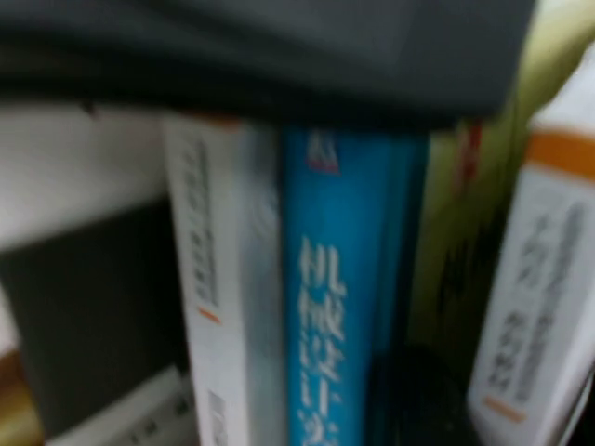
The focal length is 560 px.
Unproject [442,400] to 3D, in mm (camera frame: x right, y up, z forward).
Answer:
(24, -27, 91)

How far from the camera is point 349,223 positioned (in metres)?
0.090

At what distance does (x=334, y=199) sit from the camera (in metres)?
0.090

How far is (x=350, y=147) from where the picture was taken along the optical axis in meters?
0.084

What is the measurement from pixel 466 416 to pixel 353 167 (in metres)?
0.042

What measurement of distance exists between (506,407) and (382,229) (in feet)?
0.105

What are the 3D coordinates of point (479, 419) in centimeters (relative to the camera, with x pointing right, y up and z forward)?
(3.0, -3.0, 8.9)

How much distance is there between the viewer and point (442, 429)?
83 mm

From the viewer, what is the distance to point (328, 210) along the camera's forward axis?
0.092 m

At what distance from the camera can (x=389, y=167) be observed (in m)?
0.082

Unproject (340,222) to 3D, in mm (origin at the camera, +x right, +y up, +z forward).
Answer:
(8, 1, 91)

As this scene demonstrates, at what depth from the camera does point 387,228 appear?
8.7 cm

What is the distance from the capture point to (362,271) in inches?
3.64

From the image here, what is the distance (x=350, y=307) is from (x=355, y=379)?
0.016 meters

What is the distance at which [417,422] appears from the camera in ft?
0.279
